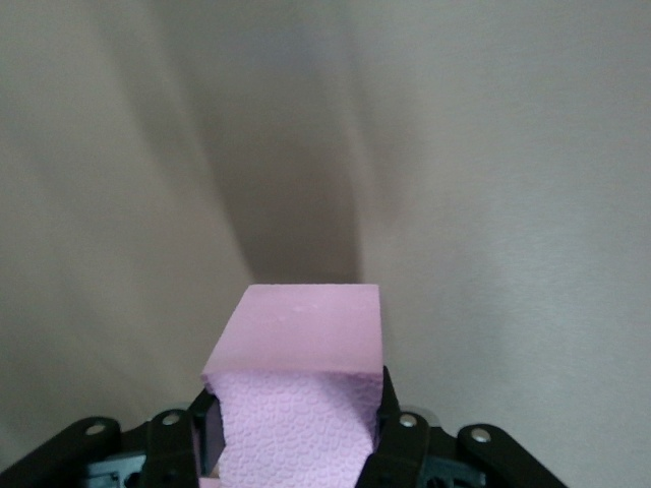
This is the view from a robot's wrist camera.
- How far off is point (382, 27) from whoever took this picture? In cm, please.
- That's 17.5 cm.
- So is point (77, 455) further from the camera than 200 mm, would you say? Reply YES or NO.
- NO
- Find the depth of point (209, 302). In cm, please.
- I'd say 25.3 cm.
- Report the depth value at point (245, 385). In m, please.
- Maybe 0.122 m.
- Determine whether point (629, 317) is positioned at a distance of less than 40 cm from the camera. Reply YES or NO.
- YES
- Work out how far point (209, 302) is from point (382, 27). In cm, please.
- approx 18.5 cm
